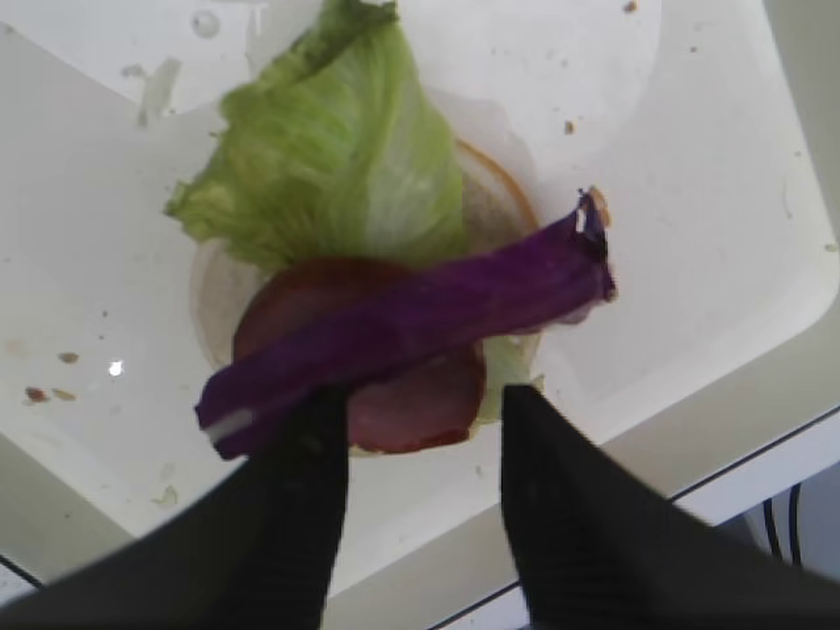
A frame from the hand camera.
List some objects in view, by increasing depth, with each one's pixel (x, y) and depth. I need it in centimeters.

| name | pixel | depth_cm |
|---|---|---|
| purple cabbage piece | [561, 271] | 12.5 |
| green lettuce leaf | [339, 147] | 14.0 |
| ham slice | [436, 402] | 14.1 |
| round bread slice | [436, 403] | 14.2 |
| green lettuce leaf | [507, 362] | 16.0 |
| white plastic tray | [723, 244] | 18.9 |

